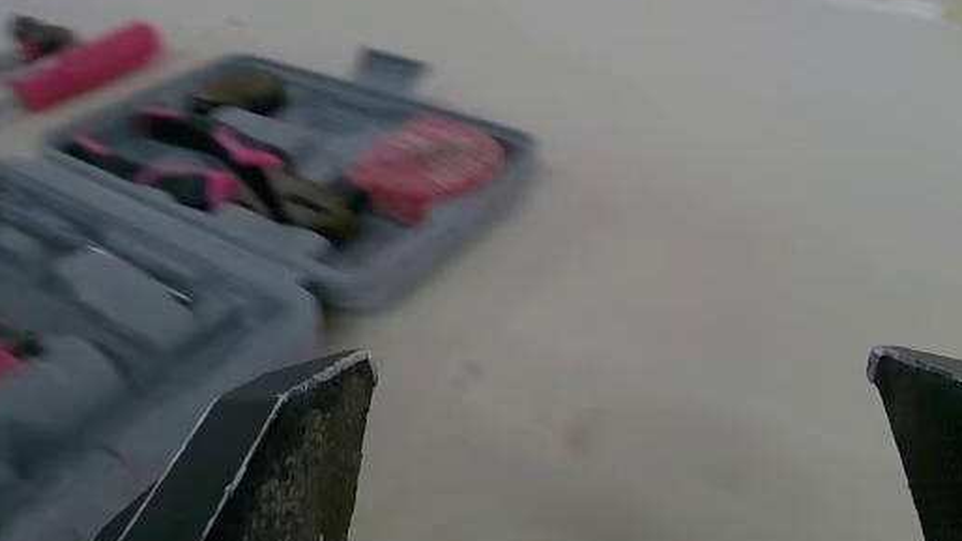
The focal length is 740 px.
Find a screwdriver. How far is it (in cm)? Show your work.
Position in the image: (88, 66)
Edges: (46, 59), (63, 100)
Size in the image = √((63 − 46)² + (100 − 59)²) = 44 px
Physical size ≈ 2.4 cm
Depth = focal length × physical size / size in the image = 740 × 2.4 / 44 = 40.4 cm
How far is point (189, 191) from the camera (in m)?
0.287
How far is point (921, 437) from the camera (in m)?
0.090
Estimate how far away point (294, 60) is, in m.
0.426
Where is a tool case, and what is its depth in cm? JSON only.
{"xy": [160, 302], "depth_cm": 24.2}
